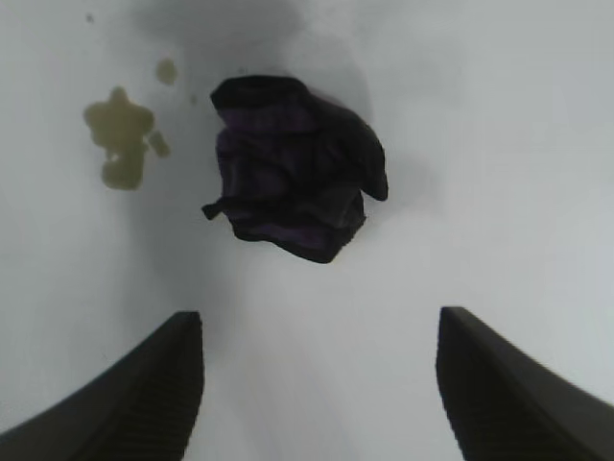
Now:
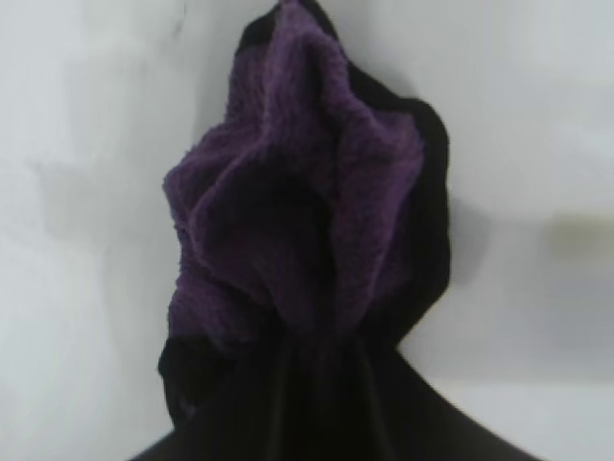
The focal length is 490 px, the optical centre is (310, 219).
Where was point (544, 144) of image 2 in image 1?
[82, 92]
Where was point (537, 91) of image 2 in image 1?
[73, 74]
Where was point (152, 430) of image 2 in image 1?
out of view
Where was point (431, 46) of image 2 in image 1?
[38, 68]
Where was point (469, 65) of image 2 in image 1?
[52, 71]
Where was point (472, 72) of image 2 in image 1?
[53, 73]
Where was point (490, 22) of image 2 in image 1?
[52, 55]
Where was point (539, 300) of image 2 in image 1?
[101, 151]
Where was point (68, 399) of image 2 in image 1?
out of view
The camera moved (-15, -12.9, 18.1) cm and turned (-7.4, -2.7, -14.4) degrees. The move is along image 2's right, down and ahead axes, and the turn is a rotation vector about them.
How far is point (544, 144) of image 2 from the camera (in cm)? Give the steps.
Same point in image 1: (82, 92)
Lens distortion: small
With the camera's turn undone = (82, 92) rotated by (7.4, 2.7, 14.4) degrees = (146, -27)
Shift in x = 146 - 544 = -398 px
Pixels from centre = 146 - 310 = -164 px
Depth = (focal length * move right - pixels from centre * move ahead) / shift = (490 * (-15) - (-164) * 18.1) / (-398) = (-7350 - (-2968.4)) / (-398) = -4381.6 / (-398) = 11.0 cm
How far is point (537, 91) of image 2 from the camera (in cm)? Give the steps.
Same point in image 1: (73, 74)
Lens distortion: small
With the camera's turn undone = (73, 74) rotated by (7.4, 2.7, 14.4) degrees = (141, -48)
Shift in x = 141 - 537 = -396 px
Pixels from centre = 141 - 310 = -169 px
Depth = (focal length * move right - pixels from centre * move ahead) / shift = (490 * (-15) - (-169) * 18.1) / (-396) = (-7350 - (-3058.9)) / (-396) = -4291.1 / (-396) = 10.8 cm
